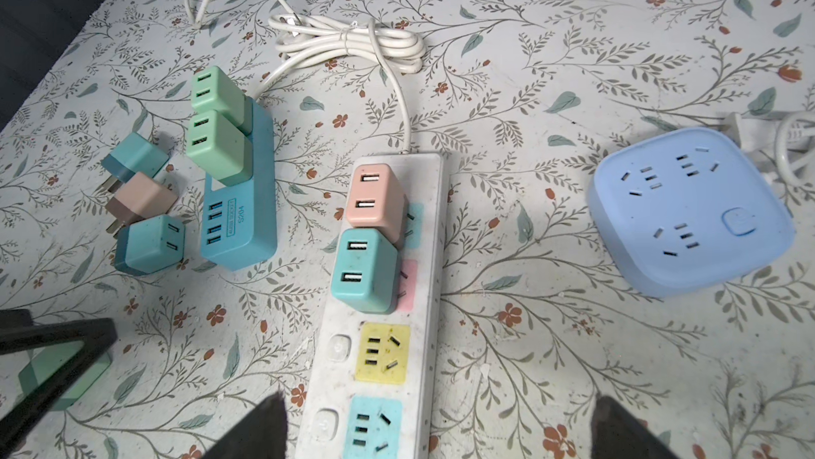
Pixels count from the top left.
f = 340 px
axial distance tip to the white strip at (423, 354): 3.7 in
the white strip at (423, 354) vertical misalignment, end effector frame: Down 3.2 in
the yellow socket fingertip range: 5.3 in
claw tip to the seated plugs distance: 4.4 in
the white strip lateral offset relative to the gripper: Left 0.3 in
